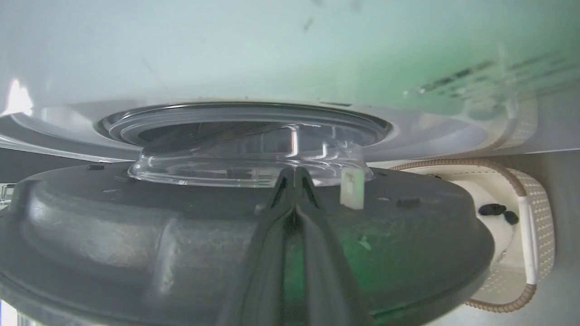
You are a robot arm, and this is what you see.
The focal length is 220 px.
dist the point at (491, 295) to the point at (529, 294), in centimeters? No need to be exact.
Roughly 6 cm.
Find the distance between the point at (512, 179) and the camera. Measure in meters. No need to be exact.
0.29 m from the camera.
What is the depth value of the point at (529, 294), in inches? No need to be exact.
I'd estimate 11 in.
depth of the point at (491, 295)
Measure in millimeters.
Approximately 334 mm.
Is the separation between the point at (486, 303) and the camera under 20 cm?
No
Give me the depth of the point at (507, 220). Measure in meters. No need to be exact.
About 0.35 m from the camera.
